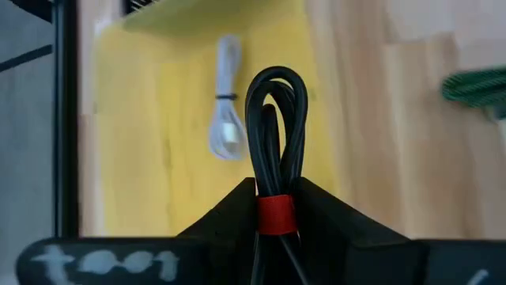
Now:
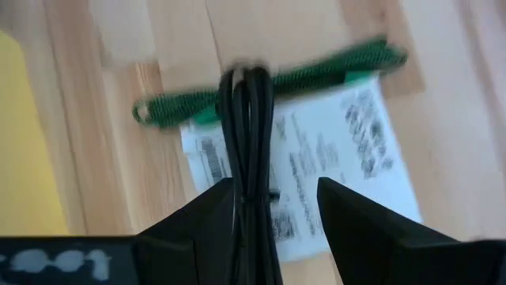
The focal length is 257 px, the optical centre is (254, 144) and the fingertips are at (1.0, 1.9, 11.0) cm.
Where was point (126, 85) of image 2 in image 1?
[413, 60]
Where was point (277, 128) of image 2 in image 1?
out of view
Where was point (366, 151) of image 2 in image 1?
out of view
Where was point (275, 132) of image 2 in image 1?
out of view
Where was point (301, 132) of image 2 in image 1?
out of view
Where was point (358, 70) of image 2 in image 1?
out of view
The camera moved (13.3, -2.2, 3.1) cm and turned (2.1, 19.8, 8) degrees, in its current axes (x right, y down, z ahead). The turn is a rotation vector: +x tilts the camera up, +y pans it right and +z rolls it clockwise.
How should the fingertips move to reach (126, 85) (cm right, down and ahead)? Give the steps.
In image 1: (413, 60)
Lens distortion: small
With the camera's turn undone = (413, 60) rotated by (-2.1, -19.8, -8) degrees = (297, 67)
Disparity in x = 297 - 126 = 171 px
Pixels from centre = 297 - 254 = 43 px
Depth = (focal length × move right - pixels from centre × move ahead) / disparity = (257 × 13.3 - 43 × 3.1) / 171 = (3418.1 - 133.3) / 171 = 3284.8 / 171 = 19.2 cm
Right of the camera = (x - centre x) × depth / focal length = (126 - 254) × 19.2 / 257 = -9.6 cm
Down from the camera = (y - centre y) × depth / focal length = (85 - 144) × 19.2 / 257 = -4.4 cm
Offset = (right, down, depth) - fingertips = (-9.6, -4.4, 19.2) - (1.0, 1.9, 11.0) = (-10.6, -6.3, 8.2) cm
Between the fingers? no
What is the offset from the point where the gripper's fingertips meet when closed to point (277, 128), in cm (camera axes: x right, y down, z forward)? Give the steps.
In image 1: out of view, so can't triangulate
Depth ≈ 14.5 cm
Right of the camera = (x - centre x) × depth / focal length = (277 - 254) × 14.5 / 257 = 1.3 cm
Down from the camera = (y - centre y) × depth / focal length = (128 - 144) × 14.5 / 257 = -0.9 cm
Offset = (right, down, depth) - fingertips = (1.3, -0.9, 14.5) - (1.0, 1.9, 11.0) = (0.3, -2.8, 3.5) cm
Between the fingers? no
